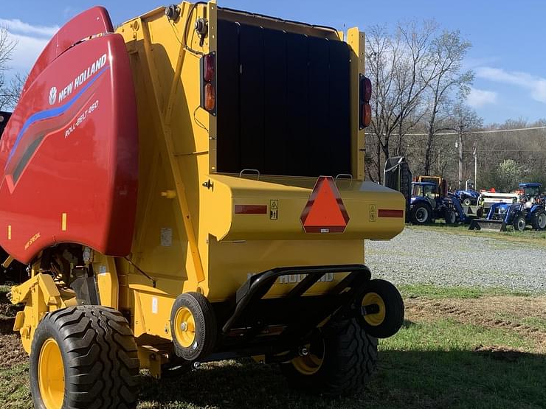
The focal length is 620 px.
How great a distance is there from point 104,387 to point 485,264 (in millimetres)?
11616

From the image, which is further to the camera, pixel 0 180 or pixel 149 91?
pixel 0 180

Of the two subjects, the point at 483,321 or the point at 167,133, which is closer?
the point at 167,133

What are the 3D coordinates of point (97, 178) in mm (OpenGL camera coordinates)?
(-1106, 163, -3878)

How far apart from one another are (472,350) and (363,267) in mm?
2998

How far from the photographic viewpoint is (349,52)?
4531 millimetres

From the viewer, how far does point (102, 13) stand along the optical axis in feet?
14.4

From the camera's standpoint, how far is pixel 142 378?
5271 mm

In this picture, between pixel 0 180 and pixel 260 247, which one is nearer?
pixel 260 247

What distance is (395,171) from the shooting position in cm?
540

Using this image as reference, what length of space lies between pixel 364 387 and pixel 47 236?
2728 mm

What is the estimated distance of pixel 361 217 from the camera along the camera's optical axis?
4.04 metres

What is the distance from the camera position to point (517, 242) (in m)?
20.2

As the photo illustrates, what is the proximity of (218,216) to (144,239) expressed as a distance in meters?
0.87

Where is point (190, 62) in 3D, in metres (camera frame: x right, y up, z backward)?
(-0.50, 0.87, -3.78)

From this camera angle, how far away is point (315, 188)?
12.5 feet

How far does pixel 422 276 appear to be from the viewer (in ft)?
37.6

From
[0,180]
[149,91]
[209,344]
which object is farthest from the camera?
[0,180]

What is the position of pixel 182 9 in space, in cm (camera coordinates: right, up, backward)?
(-56, 121, -383)

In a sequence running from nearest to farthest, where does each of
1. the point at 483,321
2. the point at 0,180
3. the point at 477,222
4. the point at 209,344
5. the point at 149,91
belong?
1. the point at 209,344
2. the point at 149,91
3. the point at 0,180
4. the point at 483,321
5. the point at 477,222

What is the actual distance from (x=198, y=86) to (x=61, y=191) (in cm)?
135

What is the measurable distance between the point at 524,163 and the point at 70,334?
7968 centimetres

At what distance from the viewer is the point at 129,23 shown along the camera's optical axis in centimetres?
437
